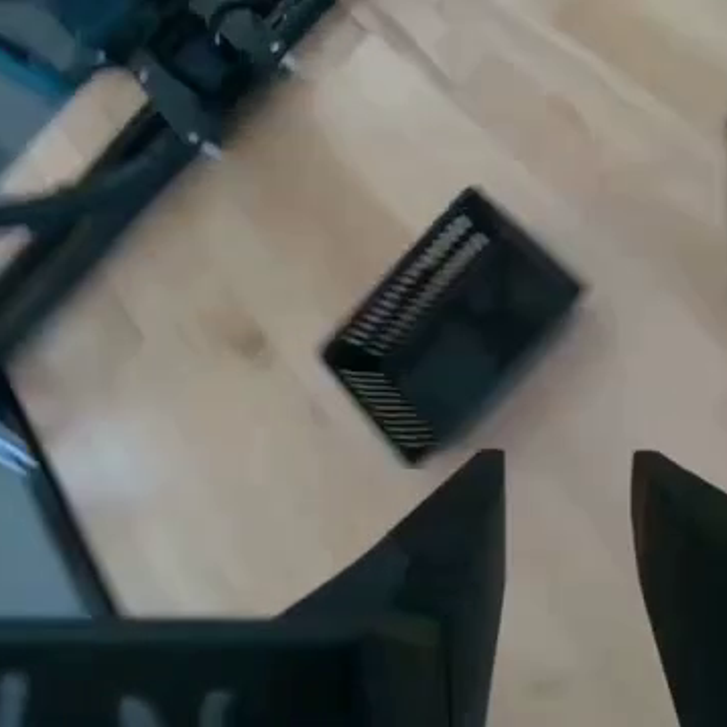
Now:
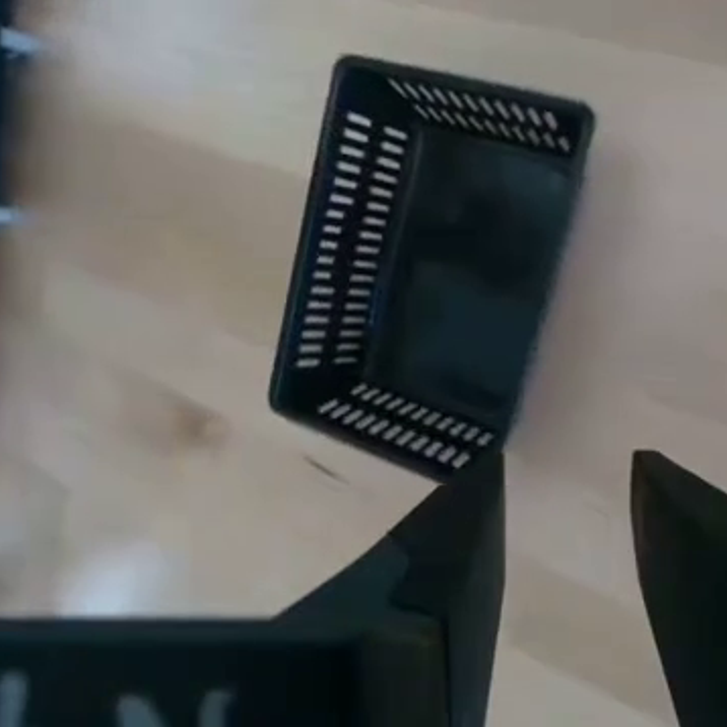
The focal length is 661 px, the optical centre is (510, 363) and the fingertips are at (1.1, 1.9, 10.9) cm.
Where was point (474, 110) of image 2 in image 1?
[528, 254]
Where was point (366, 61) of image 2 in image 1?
[485, 196]
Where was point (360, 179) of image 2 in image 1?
[445, 253]
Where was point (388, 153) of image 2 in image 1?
[471, 246]
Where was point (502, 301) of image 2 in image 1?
[486, 357]
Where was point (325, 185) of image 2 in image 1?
[421, 248]
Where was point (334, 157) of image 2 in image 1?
[435, 235]
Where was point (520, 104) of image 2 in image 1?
[551, 267]
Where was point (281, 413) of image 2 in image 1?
[317, 360]
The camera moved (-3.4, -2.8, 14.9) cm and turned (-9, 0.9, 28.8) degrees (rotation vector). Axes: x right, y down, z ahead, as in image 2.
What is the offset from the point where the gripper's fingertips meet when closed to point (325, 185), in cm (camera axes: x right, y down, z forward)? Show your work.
Same point in image 1: (421, 248)
Lens distortion: small
With the camera's turn undone = (421, 248) rotated by (9, -0.9, -28.8) degrees = (335, 204)
Shift in y = 204 − 185 = 19 px
Pixels from centre = 204 − 363 = -159 px
Depth = (focal length × move down − pixels from centre × move ahead) / shift = (661 × (-2.8) − (-159) × 14.9) / 19 = (-1850.8 − (-2369.1)) / 19 = 518.3 / 19 = 27.3 cm
Right of the camera = (x − centre x) × depth / focal length = (325 − 510) × 27.3 / 661 = -7.6 cm
Down from the camera = (y − centre y) × depth / focal length = (185 − 363) × 27.3 / 661 = -7.4 cm
Offset = (right, down, depth) − fingertips = (-7.6, -7.4, 27.3) − (1.1, 1.9, 10.9) = (-8.7, -9.3, 16.4) cm
Would the fingertips close on that exact spot? no
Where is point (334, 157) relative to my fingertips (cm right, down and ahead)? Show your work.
Same point in image 1: (435, 235)
Lens distortion: small
With the camera's turn undone = (435, 235) rotated by (9, -0.9, -28.8) degrees = (341, 185)
Shift in y = 185 − 157 = 28 px
Pixels from centre = 185 − 363 = -178 px
Depth = (focal length × move down − pixels from centre × move ahead) / shift = (661 × (-2.8) − (-178) × 14.9) / 28 = (-1850.8 − (-2652.2)) / 28 = 801.4 / 28 = 28.6 cm
Right of the camera = (x − centre x) × depth / focal length = (334 − 510) × 28.6 / 661 = -7.6 cm
Down from the camera = (y − centre y) × depth / focal length = (157 − 363) × 28.6 / 661 = -8.9 cm
Offset = (right, down, depth) − fingertips = (-7.6, -8.9, 28.6) − (1.1, 1.9, 10.9) = (-8.7, -10.8, 17.7) cm
Would the fingertips close on that exact spot? no
